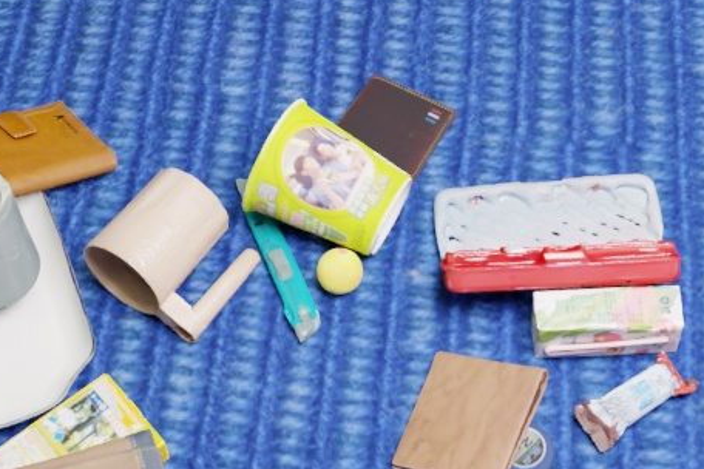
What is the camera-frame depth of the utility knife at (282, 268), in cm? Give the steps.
Opposite edges: (255, 211), (306, 339)
Real size across the line of sight ~ 12.3 cm
Size in the image = sqrt((306 - 255)**2 + (339 - 211)**2) = 138 px
Focal length ~ 1420 px
Depth = focal length * real size / size in the image = 1420 * 12.3 / 138 = 126.6 cm
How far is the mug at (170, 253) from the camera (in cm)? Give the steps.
Opposite edges: (119, 212), (220, 313)
Real size across the line of sight ~ 12.5 cm
Size in the image = sqrt((220 - 119)**2 + (313 - 212)**2) = 143 px
Depth = focal length * real size / size in the image = 1420 * 12.5 / 143 = 124.1 cm
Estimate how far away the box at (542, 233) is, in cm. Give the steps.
Opposite edges: (436, 241), (663, 228)
Real size across the line of sight ~ 19.9 cm
Size in the image = sqrt((663 - 436)**2 + (241 - 228)**2) = 227 px
Depth = focal length * real size / size in the image = 1420 * 19.9 / 227 = 124.5 cm
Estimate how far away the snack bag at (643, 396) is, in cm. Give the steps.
Opposite edges: (585, 432), (677, 369)
Real size across the line of sight ~ 9.3 cm
Size in the image = sqrt((677 - 585)**2 + (432 - 369)**2) = 112 px
Depth = focal length * real size / size in the image = 1420 * 9.3 / 112 = 117.9 cm
